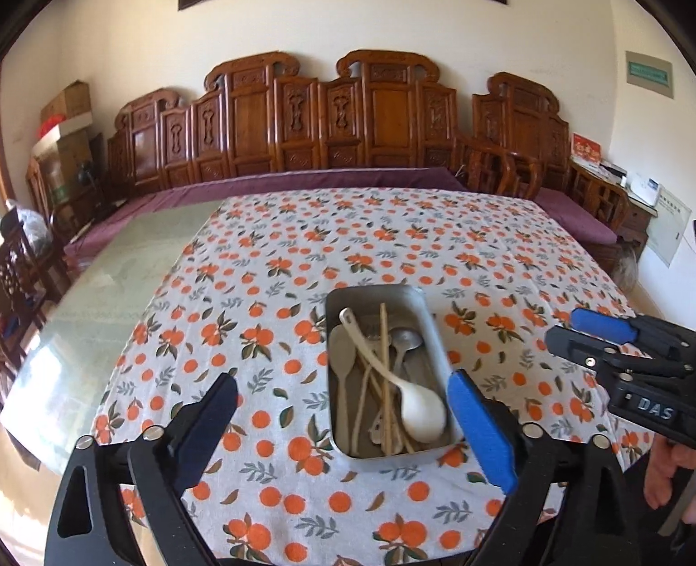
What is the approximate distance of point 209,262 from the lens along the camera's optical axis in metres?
0.493

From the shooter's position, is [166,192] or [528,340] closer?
[528,340]

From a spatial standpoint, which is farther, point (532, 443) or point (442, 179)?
point (442, 179)

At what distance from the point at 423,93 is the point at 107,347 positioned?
1.544 meters

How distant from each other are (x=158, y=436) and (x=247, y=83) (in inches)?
61.51

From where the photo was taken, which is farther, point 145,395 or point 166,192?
point 166,192

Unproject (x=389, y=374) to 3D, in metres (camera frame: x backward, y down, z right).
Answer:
(-0.280, 0.096, 0.043)

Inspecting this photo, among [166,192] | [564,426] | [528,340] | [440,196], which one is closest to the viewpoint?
[564,426]

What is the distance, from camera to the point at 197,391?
28.3 centimetres

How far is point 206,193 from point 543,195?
5.437 ft

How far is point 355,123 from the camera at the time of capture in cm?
121.7

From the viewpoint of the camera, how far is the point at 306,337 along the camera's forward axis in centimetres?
35.3

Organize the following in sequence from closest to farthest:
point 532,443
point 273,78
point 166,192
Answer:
point 532,443 < point 273,78 < point 166,192

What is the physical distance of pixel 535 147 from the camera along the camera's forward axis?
120.2 centimetres

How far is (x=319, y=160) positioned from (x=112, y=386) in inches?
50.80

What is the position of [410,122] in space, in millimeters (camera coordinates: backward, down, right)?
(-1205, -807, 312)

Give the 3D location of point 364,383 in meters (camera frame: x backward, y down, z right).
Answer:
(-0.287, 0.108, 0.018)

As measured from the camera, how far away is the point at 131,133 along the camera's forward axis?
1137 millimetres

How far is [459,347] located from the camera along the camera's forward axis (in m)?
0.335

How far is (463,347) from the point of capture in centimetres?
33.3

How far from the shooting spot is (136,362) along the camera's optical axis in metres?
0.307

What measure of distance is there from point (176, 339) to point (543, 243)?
0.774 m

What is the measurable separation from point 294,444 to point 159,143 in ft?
5.650
